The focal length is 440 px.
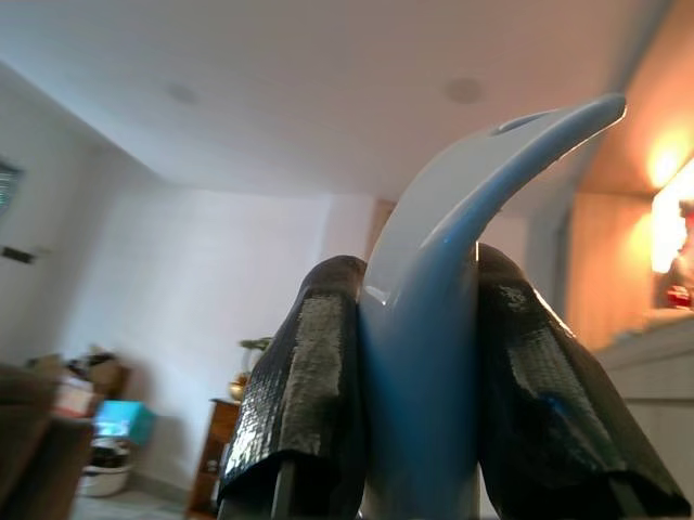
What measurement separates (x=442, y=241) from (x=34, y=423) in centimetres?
99.3

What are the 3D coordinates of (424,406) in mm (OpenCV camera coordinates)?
(12, 23, 66)

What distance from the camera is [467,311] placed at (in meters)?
0.065

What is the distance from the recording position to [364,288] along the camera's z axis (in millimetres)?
74

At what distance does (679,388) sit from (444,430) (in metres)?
1.071

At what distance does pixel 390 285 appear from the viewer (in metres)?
0.068

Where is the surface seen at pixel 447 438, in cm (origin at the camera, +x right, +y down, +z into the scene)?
(1.6, 2.8, 6.7)

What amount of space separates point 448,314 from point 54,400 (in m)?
1.003

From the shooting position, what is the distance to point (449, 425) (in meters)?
0.067

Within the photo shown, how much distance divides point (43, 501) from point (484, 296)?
1038 mm

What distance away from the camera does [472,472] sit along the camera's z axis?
0.232ft

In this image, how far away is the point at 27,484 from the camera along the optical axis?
802 mm

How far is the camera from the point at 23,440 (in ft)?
2.584

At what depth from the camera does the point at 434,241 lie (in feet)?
0.212

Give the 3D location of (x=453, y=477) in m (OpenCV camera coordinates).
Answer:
(0.017, 0.035, 0.070)

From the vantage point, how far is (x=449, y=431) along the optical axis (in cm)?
6.7
